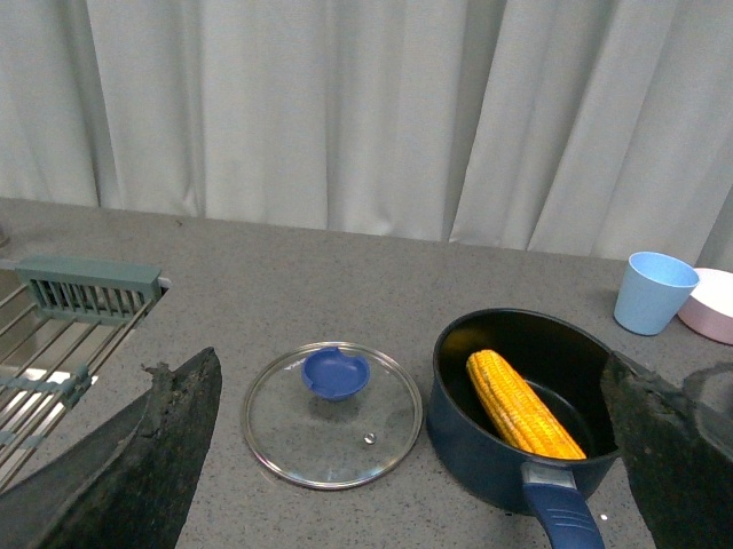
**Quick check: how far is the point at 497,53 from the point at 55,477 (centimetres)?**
62.1 cm

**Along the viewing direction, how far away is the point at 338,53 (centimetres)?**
60.4 cm

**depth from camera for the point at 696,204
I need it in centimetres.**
65.4 cm

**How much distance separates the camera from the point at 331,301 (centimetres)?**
58.2 cm

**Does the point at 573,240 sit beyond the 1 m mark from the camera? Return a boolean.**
False

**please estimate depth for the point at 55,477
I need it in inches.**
2.5 in

